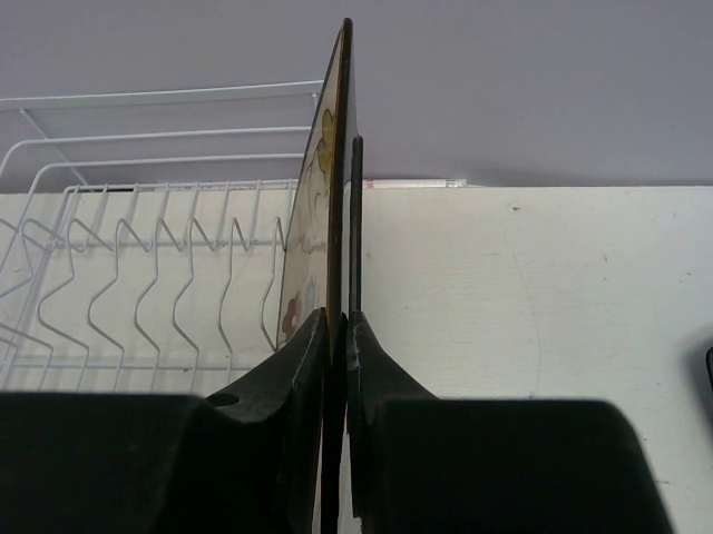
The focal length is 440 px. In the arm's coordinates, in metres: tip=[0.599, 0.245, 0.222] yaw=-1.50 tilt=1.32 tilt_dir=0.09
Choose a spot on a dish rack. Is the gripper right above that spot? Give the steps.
Dish rack: pixel (142, 236)
Spot straight below the gripper: (338, 321)
Gap right in the image ≈ -0.210 m
Gap up in the image ≈ 0.148 m
Image right, in the arm's axes = (cos(yaw), sin(yaw)) = (cos(-1.50), sin(-1.50)) = (0.071, -0.997)
Image up, in the arm's axes = (-sin(yaw), cos(yaw)) = (0.997, 0.071)
Move = gap right × image right + gap up × image up = -0.210 × (0.071, -0.997) + 0.148 × (0.997, 0.071) = (0.133, 0.220) m
New position = tip + move = (0.599, 0.245) + (0.133, 0.220) = (0.732, 0.465) m
Distance to move = √(0.133² + 0.220²) = 0.257 m
Lined up (within 0.02 m)? 0.257 ≥ 0.02, so no
